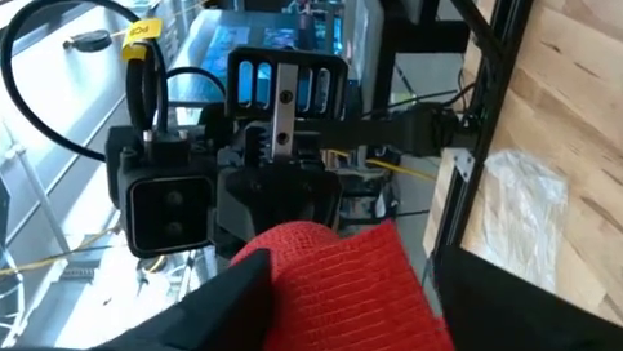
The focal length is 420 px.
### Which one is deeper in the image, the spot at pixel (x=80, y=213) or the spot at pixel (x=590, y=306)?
The spot at pixel (x=80, y=213), by depth.

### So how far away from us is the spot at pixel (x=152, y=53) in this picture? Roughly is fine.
Its depth is about 24 cm.

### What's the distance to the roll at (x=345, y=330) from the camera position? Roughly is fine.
10 cm from the camera.

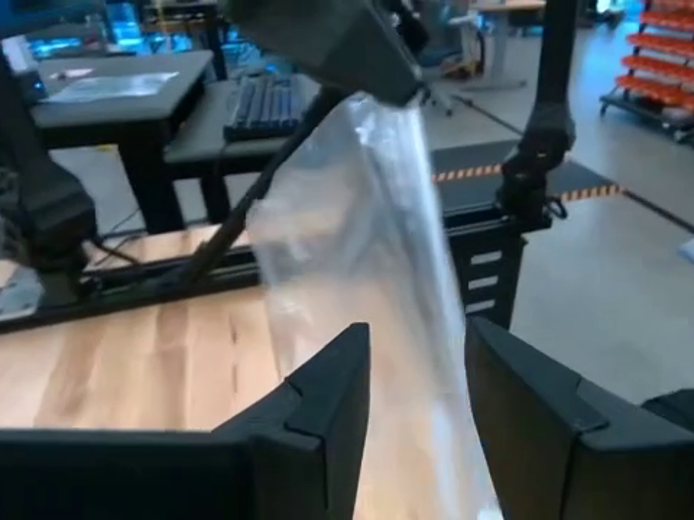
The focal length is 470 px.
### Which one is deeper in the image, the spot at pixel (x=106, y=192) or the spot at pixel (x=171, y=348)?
The spot at pixel (x=106, y=192), by depth.

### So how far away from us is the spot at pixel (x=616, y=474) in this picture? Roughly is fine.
Its depth is about 5 cm.

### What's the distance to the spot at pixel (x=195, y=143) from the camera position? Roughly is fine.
90 cm from the camera.

